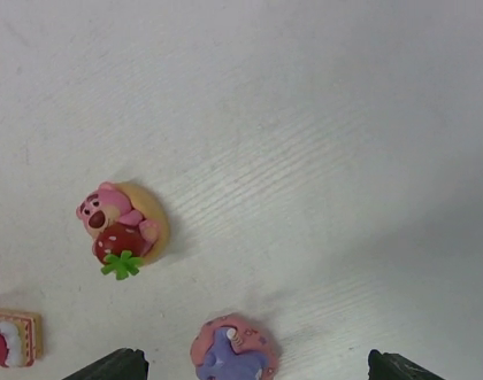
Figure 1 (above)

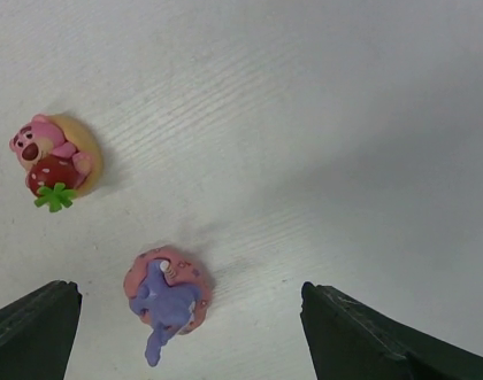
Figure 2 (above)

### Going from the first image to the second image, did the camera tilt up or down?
down

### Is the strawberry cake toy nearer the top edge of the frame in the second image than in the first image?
yes

